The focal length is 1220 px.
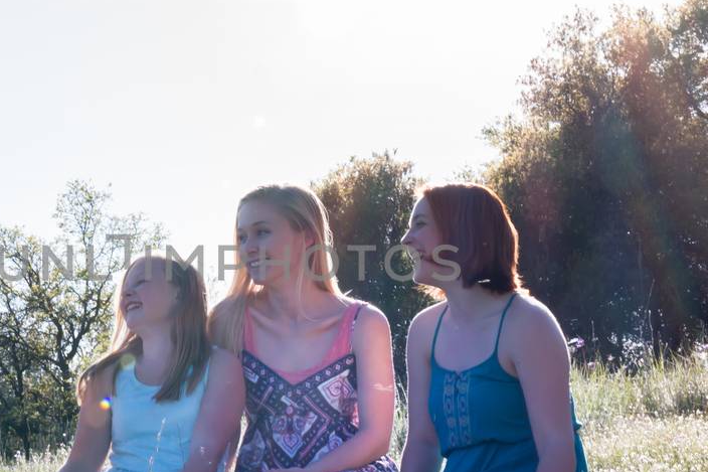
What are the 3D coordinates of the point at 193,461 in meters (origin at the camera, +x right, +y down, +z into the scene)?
(-0.79, 1.11, 5.93)

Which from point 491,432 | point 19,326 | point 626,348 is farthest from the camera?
point 19,326

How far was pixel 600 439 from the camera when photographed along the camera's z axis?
32.4 ft

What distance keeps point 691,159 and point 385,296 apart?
7946mm

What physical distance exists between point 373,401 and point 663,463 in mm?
2918

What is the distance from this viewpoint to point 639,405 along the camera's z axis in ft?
41.2

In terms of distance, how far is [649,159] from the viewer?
2952 cm

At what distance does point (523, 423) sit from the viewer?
19.0ft

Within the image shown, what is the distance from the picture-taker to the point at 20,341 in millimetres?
38371

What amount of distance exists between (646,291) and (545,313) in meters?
24.1

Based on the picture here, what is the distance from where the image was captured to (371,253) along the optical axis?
3196cm

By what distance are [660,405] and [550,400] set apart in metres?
7.58

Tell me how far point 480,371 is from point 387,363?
0.74 meters

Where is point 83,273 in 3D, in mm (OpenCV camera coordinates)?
(-8148, 1127, 36234)

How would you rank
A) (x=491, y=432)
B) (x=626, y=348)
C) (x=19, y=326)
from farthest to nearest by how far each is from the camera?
(x=19, y=326), (x=626, y=348), (x=491, y=432)

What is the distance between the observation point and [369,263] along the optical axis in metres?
31.8

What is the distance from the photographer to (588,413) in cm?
1246

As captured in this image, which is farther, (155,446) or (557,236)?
(557,236)

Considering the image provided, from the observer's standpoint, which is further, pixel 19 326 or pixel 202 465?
pixel 19 326

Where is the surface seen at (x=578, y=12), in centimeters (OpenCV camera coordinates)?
(553, -554, 3126)

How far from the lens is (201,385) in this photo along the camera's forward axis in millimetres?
6209

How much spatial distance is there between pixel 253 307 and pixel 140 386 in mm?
783
